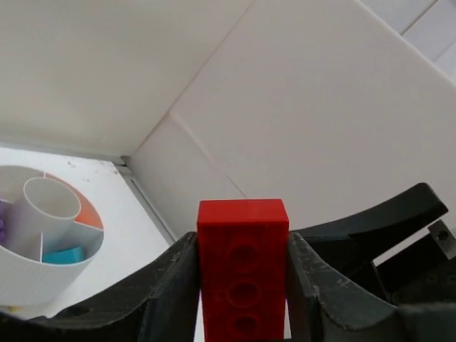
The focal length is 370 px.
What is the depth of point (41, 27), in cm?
51.9
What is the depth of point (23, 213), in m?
0.378
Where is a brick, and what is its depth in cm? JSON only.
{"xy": [242, 274], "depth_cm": 13.5}
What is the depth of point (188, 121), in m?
0.806
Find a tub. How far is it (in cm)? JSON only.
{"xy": [6, 281], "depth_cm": 36.6}
